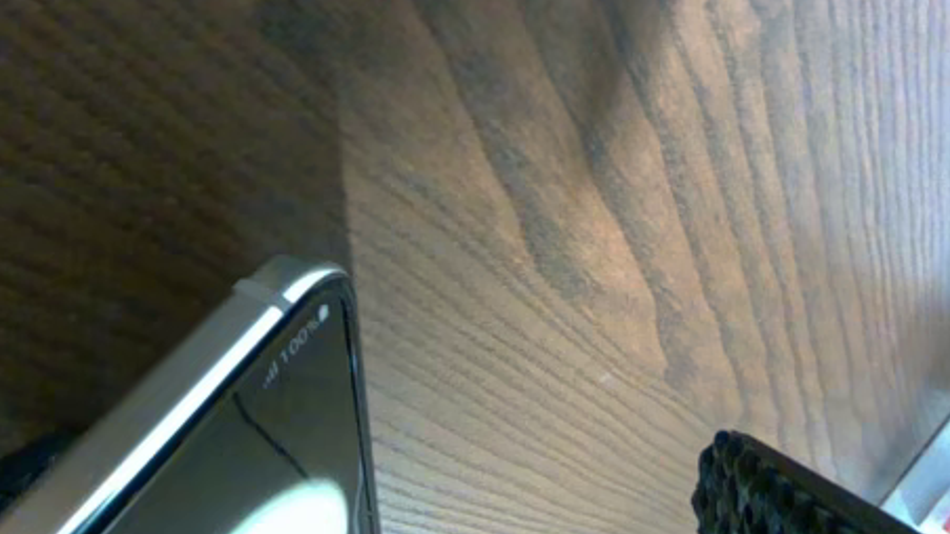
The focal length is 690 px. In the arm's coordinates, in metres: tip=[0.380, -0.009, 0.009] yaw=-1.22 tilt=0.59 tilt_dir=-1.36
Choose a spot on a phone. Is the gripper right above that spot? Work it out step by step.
Phone: at (202, 505)
Going straight down, the gripper lands at: (331, 398)
Gap right in the picture ≈ -0.025 m
Gap up in the picture ≈ 0.003 m
Picture right, in the arm's axes = (cos(yaw), sin(yaw)) = (cos(-1.22), sin(-1.22)) = (0.344, -0.939)
Picture up, in the arm's axes = (-sin(yaw), cos(yaw)) = (0.939, 0.344)
Move = gap right × picture right + gap up × picture up = -0.025 × (0.344, -0.939) + 0.003 × (0.939, 0.344) = (-0.006, 0.025) m
New position = tip + move = (0.380, -0.009) + (-0.006, 0.025) = (0.374, 0.016) m
Length of the move = √((-0.006)² + 0.025²) = 0.026 m
Lined up (within 0.02 m)? 0.026 ≥ 0.02, so no
